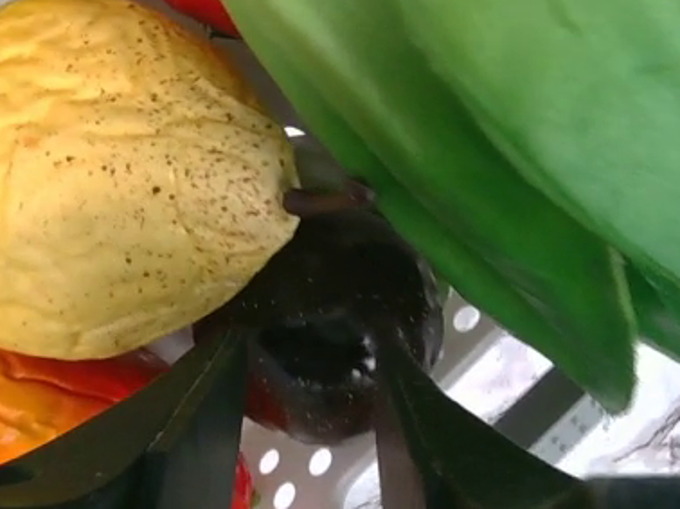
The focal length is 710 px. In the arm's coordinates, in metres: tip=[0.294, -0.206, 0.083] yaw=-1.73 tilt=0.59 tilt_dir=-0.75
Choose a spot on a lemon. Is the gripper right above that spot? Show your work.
Lemon: at (87, 168)
Where the gripper would land: (294, 340)
Error right in the picture: about -0.038 m
Error up in the picture: about 0.047 m
Picture right, in the arm's axes = (cos(yaw), sin(yaw)) = (cos(-1.73), sin(-1.73)) = (-0.159, -0.987)
Picture up, in the arm's axes = (-sin(yaw), cos(yaw)) = (0.987, -0.159)
Move = error right * picture right + error up * picture up = -0.038 * (-0.159, -0.987) + 0.047 * (0.987, -0.159) = (0.052, 0.030) m
Goal = tip + move = (0.294, -0.206) + (0.052, 0.030) = (0.346, -0.176) m
Distance to move = sqrt(0.052^2 + 0.030^2) = 0.060 m
Lined up (within 0.02 m)? 0.060 >= 0.02, so no
